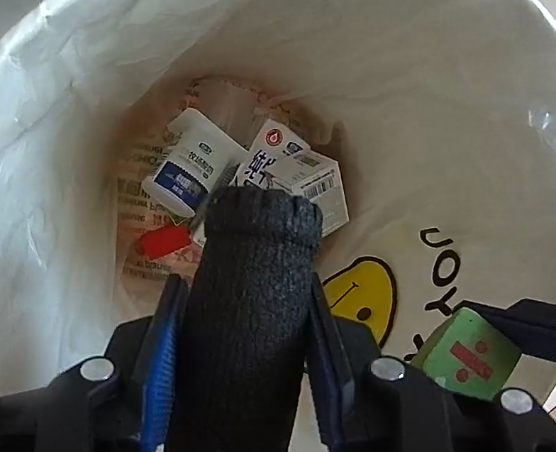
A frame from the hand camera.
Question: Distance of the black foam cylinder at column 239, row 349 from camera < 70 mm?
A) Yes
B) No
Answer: B

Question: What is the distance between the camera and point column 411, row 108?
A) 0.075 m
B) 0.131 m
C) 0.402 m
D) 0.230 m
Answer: D

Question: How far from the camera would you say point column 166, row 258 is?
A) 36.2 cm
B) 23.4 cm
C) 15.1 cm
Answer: A

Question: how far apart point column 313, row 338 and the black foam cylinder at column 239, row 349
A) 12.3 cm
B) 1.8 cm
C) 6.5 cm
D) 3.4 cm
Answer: B

